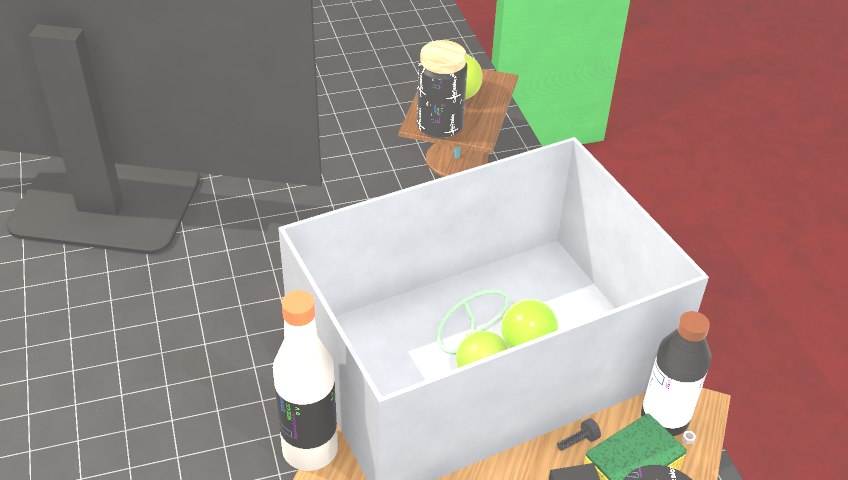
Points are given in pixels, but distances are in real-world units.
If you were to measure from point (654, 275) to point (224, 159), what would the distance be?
0.548 meters

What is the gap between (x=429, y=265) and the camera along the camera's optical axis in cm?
126.9

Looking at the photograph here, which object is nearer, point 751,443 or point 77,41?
point 77,41

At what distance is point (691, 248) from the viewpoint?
8.829 ft

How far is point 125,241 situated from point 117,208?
0.058m

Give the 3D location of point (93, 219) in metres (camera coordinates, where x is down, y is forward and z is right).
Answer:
(-0.027, 1.354, -0.434)

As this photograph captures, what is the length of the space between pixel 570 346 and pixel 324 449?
0.278 metres

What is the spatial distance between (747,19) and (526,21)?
1233 millimetres

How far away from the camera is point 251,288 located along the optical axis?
50.65 inches

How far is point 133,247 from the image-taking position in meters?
1.320

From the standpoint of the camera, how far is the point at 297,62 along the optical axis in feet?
3.885

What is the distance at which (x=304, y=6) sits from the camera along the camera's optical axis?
1132mm

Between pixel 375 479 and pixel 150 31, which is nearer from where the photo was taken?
pixel 375 479

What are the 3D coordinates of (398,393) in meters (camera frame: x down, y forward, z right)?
(0.143, 0.959, -0.024)

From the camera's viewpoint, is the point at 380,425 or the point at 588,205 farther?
the point at 588,205

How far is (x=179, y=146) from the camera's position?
4.257ft

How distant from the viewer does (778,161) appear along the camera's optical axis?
2962mm
